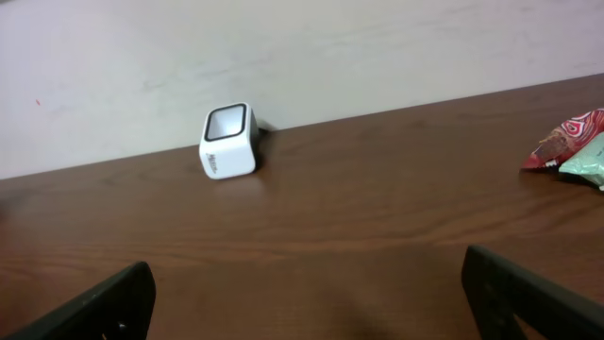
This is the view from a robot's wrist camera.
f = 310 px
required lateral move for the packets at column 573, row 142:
Right.
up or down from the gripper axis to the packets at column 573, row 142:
Down.
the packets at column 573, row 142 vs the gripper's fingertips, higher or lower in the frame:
Higher.
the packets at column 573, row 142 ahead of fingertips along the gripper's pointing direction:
237 millimeters.
